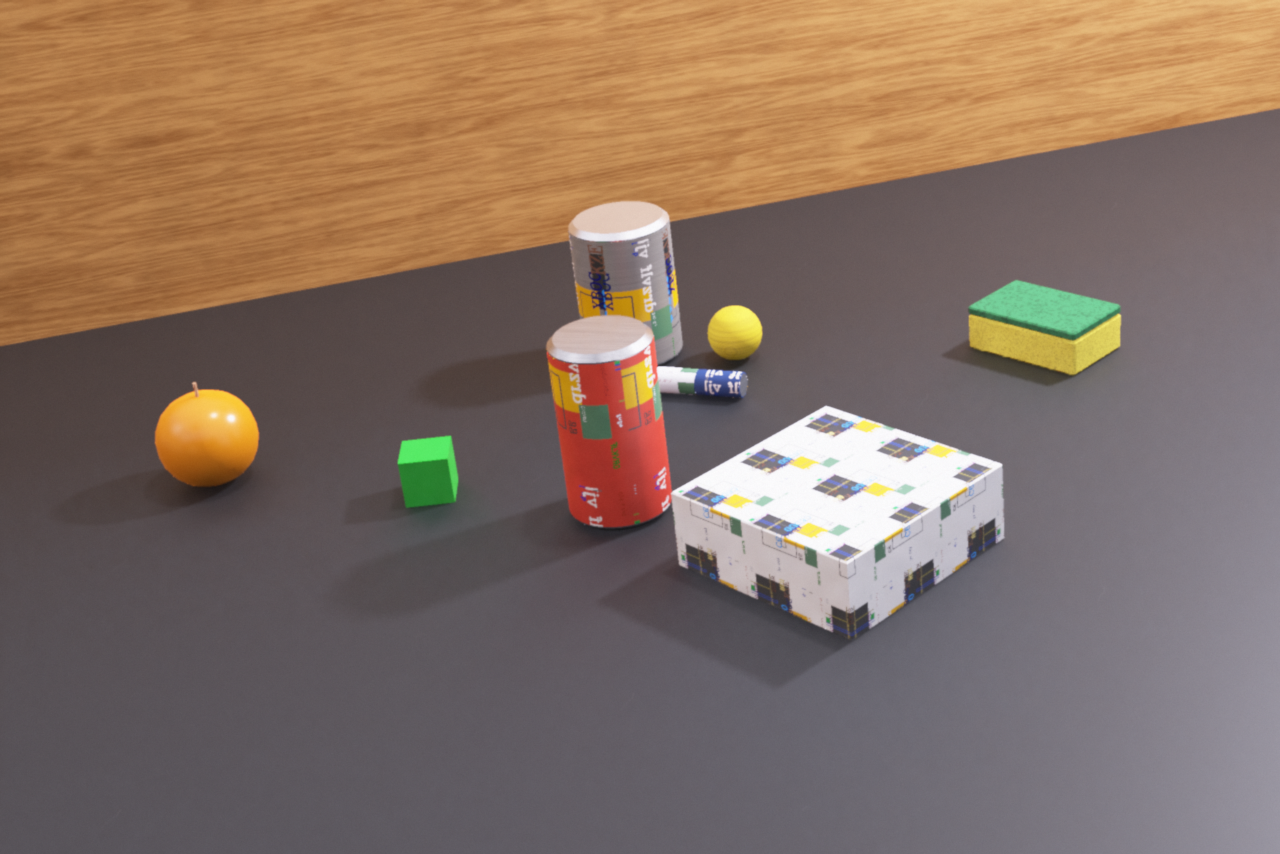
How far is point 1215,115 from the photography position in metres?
1.780

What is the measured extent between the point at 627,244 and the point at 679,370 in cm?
9.7

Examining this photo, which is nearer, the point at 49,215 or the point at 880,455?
the point at 880,455

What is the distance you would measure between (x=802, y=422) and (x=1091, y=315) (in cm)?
26.6

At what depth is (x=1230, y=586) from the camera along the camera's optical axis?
1049mm

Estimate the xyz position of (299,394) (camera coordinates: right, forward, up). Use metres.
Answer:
(-0.257, 1.421, 0.025)

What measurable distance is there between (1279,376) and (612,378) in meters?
0.470

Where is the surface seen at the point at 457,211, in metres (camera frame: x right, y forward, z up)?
(-0.160, 1.647, 0.189)

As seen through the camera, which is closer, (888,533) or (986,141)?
(888,533)

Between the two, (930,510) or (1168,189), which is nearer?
(930,510)

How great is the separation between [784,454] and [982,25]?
2.303ft

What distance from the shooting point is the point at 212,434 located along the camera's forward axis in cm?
126.2

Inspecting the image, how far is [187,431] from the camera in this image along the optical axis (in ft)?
4.135

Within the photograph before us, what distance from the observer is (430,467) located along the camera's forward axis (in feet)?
4.024

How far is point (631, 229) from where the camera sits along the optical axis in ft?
4.414

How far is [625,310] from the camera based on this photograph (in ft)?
4.474

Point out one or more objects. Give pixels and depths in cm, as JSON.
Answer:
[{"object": "battery", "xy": [702, 382], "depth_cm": 133.1}, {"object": "block", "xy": [428, 471], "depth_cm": 122.8}]

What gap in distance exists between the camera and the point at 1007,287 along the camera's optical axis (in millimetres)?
1373
